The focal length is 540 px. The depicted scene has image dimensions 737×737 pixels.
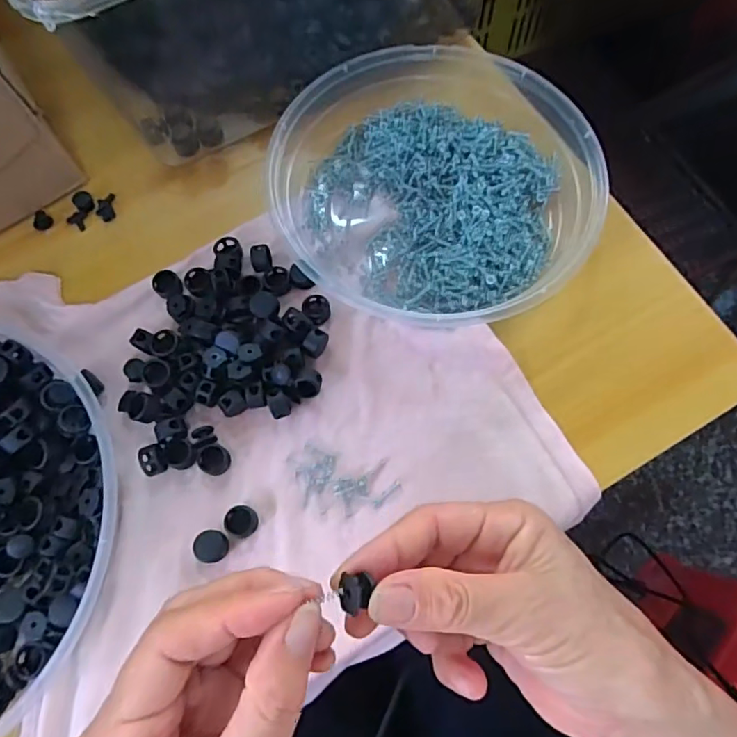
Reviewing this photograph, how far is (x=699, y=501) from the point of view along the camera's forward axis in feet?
2.685

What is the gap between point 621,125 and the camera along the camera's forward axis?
0.661m

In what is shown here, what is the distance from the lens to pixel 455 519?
0.217 m

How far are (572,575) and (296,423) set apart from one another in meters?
0.172

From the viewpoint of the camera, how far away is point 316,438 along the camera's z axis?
317mm

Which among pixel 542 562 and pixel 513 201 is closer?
pixel 542 562

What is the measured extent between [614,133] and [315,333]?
1.753ft

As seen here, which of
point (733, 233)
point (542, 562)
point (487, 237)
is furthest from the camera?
point (733, 233)

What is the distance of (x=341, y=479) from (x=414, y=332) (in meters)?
0.100

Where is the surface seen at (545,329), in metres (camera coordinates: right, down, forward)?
(0.111, -0.024, 0.339)

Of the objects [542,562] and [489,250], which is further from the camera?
[489,250]

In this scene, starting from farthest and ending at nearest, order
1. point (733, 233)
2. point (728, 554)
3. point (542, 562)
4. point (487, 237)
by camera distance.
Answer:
1. point (728, 554)
2. point (733, 233)
3. point (487, 237)
4. point (542, 562)

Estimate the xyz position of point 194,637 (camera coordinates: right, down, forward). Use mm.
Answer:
(-57, 88, 175)

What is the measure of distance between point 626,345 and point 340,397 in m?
0.182

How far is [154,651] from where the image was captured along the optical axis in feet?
0.564

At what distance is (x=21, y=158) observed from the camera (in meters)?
0.337

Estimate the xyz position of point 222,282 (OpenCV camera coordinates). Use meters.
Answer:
(-0.089, -0.052, 0.328)

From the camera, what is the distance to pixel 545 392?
1.070 feet

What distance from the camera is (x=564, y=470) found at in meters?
0.305

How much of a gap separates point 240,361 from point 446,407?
0.404 feet

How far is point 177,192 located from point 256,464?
0.204m

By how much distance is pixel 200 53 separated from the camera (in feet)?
1.227

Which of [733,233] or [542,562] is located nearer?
[542,562]
